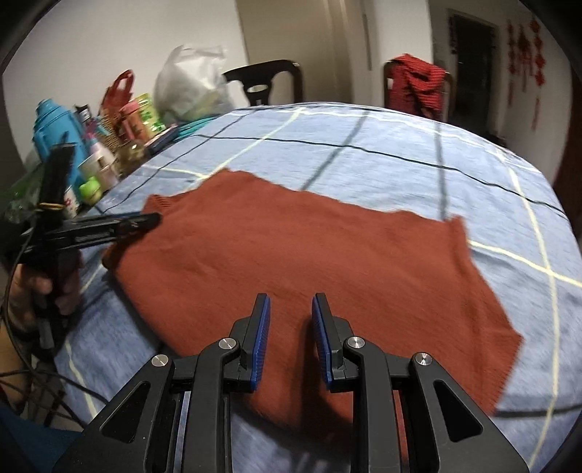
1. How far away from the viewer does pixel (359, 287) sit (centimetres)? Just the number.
14.4
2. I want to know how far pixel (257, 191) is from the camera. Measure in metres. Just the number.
0.251
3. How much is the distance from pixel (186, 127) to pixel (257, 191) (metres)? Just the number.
0.641
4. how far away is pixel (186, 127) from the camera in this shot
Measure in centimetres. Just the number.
66.6
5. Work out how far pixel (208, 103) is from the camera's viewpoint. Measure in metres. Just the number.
0.705
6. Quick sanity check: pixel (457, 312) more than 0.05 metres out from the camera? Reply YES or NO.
YES
